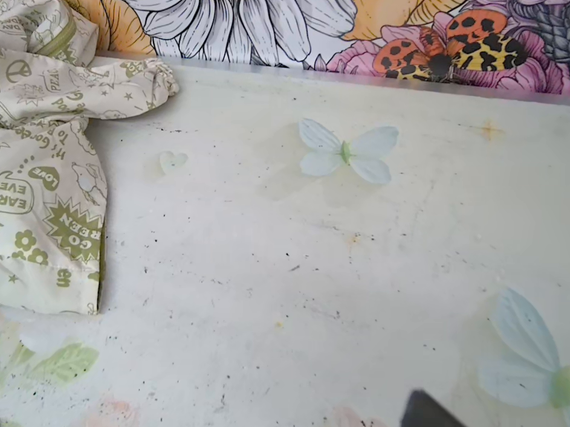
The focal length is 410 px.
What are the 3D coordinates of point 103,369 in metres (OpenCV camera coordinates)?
(-0.145, 0.116, 0.307)

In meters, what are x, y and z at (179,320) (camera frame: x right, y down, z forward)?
(-0.090, 0.083, 0.333)

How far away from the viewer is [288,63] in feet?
1.849

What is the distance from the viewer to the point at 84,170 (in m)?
0.377

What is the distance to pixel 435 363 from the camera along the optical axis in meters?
0.326

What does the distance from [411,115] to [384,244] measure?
0.169 m

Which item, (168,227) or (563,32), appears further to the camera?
(563,32)

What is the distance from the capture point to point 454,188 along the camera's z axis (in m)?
0.421

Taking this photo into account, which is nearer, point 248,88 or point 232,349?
point 232,349

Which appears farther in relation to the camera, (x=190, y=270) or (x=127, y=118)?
(x=127, y=118)

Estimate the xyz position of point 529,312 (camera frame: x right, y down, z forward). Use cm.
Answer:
(17.3, 6.6, 35.2)

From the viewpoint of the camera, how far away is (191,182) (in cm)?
42.0

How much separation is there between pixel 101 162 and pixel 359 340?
318 mm

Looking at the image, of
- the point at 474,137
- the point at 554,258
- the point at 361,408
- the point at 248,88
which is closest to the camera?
the point at 361,408

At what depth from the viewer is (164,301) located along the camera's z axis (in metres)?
0.341

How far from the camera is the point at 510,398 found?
0.316 meters

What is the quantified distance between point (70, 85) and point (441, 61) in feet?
1.477

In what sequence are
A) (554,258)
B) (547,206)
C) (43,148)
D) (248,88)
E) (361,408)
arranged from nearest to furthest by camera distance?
1. (361,408)
2. (43,148)
3. (554,258)
4. (547,206)
5. (248,88)

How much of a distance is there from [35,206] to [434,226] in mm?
353

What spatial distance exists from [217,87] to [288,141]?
13.3 cm

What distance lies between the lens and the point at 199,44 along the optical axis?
570 mm

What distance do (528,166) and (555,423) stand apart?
0.218m

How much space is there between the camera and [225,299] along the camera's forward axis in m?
0.345
